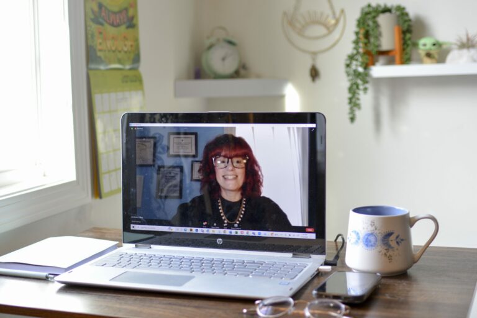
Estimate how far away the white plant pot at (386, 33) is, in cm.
245.5
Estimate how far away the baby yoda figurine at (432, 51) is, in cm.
240.6
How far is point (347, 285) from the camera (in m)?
1.073
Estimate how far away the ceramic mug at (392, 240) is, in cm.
118.1
